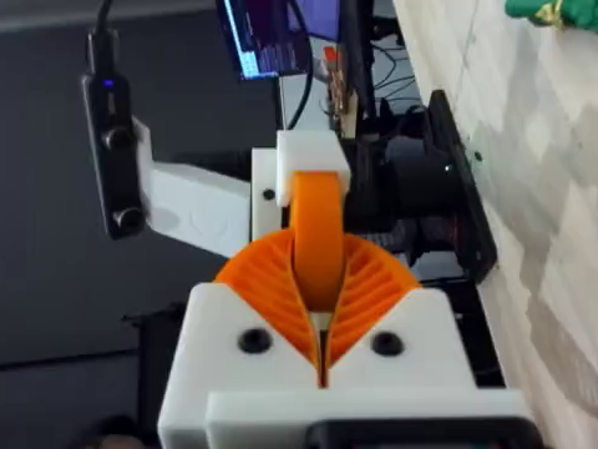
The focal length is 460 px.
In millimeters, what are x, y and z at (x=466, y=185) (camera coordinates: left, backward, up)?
(-155, -417, 36)

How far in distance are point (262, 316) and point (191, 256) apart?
181.5 centimetres

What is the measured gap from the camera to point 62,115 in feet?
6.88

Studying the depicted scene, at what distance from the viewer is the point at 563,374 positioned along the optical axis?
29.9 centimetres

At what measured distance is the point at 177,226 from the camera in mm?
338

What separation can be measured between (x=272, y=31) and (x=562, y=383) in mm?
1549

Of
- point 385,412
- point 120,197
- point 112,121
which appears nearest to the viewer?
point 385,412

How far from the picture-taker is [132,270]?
191.0 centimetres

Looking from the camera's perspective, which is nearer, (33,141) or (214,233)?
(214,233)

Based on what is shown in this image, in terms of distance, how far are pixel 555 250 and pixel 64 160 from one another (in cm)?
214.6

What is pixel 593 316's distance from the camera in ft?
0.85

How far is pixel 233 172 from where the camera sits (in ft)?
1.15

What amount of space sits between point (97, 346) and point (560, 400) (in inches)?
73.46

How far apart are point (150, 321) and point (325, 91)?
1153 mm

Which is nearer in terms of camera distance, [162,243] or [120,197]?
[120,197]

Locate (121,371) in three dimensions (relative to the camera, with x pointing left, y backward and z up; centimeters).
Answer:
(69.8, -182.2, -57.7)

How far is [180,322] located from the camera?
160.8cm

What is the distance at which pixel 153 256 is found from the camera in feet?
6.30

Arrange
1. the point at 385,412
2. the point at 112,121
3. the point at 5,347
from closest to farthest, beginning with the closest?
the point at 385,412 < the point at 112,121 < the point at 5,347

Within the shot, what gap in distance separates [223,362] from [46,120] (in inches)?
91.17

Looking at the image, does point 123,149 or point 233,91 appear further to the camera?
point 233,91

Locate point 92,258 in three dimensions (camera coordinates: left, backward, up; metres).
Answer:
(0.861, -1.930, -0.143)

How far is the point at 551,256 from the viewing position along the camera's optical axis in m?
0.30
